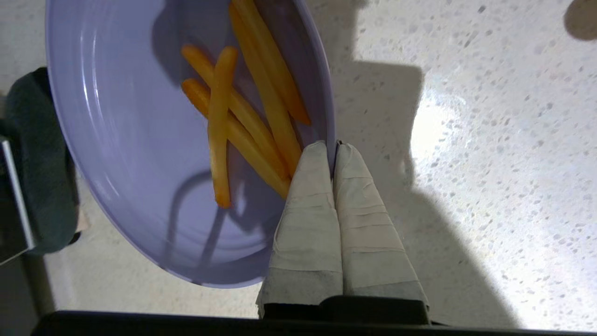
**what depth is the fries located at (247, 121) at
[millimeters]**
171

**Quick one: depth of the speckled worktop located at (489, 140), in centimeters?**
18.3

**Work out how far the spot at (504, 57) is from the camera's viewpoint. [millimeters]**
166

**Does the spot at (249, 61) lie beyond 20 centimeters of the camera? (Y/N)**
N

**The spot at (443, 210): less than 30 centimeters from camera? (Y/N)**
Y

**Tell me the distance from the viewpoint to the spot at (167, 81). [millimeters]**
202

